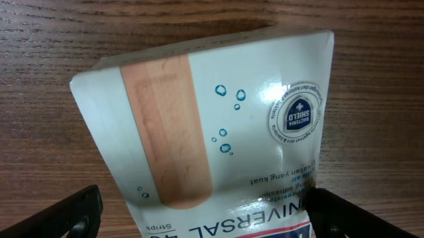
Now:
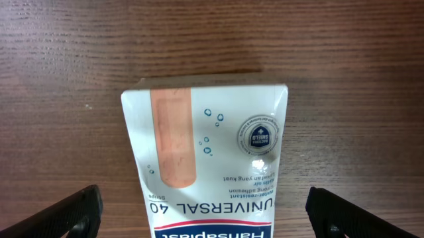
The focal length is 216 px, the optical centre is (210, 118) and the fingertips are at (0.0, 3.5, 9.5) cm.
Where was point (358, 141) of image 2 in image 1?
[370, 118]
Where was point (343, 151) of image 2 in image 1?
[352, 130]
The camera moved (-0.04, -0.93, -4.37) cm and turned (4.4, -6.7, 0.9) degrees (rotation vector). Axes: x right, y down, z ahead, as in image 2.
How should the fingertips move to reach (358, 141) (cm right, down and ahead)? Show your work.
Same point in image 1: (370, 118)
Lens distortion: small
Corrected for the turn = (370, 118) rotated by (-4.4, 6.7, -0.9) degrees = (414, 132)
Shift in x = 414 − 358 = 56 px
Pixels from centre = 414 − 210 = 204 px
Depth = (focal length × move right − pixels from centre × move ahead) / shift = (216 × (-0.04) − 204 × (-4.37)) / 56 = (-8.64 − (-891.48)) / 56 = 882.84 / 56 = 15.8 cm
Right of the camera ≈ 11.0 cm
Down from the camera ≈ 1.7 cm
Offset = (right, down, depth) − fingertips = (11.0, 1.7, 15.8) − (0.0, 3.5, 9.5) = (11.0, -1.8, 6.3) cm
If I closed now, would that point be between the fingertips? no
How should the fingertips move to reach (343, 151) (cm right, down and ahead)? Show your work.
Same point in image 1: (352, 130)
Lens distortion: small
Corrected for the turn = (352, 130) rotated by (-4.4, 6.7, -0.9) degrees = (393, 146)
Shift in x = 393 − 343 = 50 px
Pixels from centre = 393 − 210 = 183 px
Depth = (focal length × move right − pixels from centre × move ahead) / shift = (216 × (-0.04) − 183 × (-4.37)) / 50 = (-8.64 − (-799.71)) / 50 = 791.07 / 50 = 15.8 cm
Right of the camera ≈ 9.9 cm
Down from the camera ≈ 2.4 cm
Offset = (right, down, depth) − fingertips = (9.9, 2.4, 15.8) − (0.0, 3.5, 9.5) = (9.9, -1.1, 6.3) cm
If I closed now, would that point be between the fingertips? no
